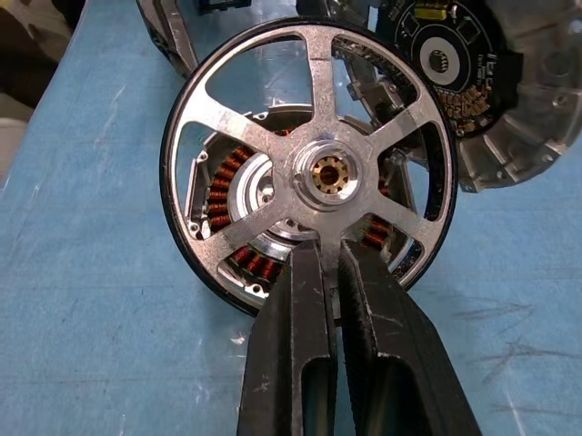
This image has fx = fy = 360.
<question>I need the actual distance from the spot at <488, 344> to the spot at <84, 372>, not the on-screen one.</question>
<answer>around 0.161 metres</answer>
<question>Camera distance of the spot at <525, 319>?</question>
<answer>around 0.156 metres</answer>
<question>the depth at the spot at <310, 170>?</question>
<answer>around 0.092 metres</answer>
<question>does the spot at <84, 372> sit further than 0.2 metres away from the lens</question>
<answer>no</answer>
